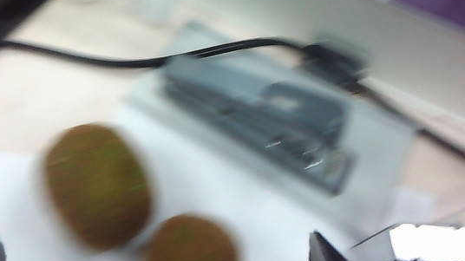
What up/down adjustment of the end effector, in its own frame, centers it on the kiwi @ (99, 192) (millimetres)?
down 71 millimetres
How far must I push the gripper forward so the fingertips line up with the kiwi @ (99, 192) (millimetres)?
80 millimetres
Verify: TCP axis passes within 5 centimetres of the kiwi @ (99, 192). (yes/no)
no
